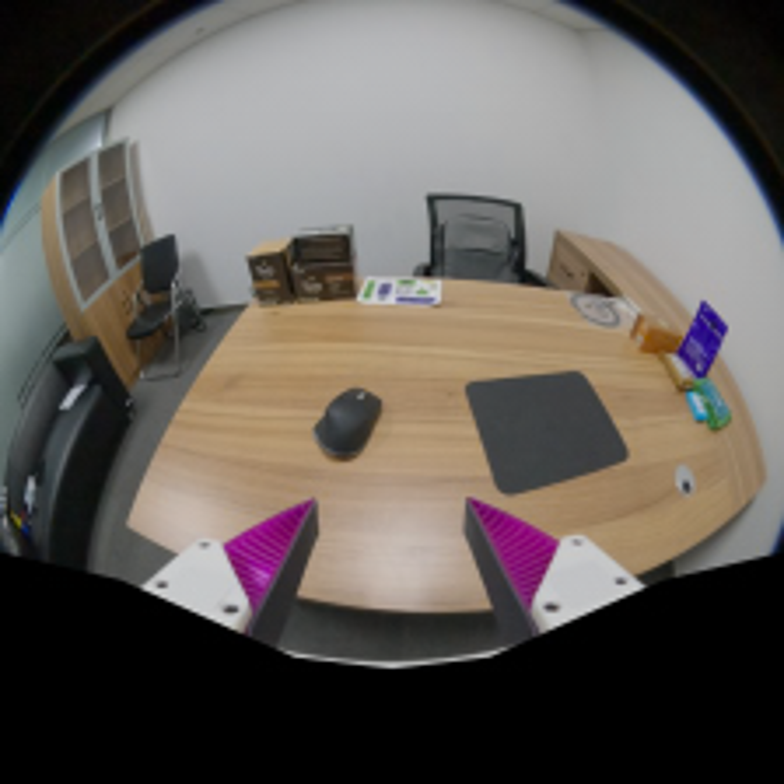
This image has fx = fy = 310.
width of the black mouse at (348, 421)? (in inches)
2.4 in
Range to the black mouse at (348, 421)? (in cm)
40.5 cm
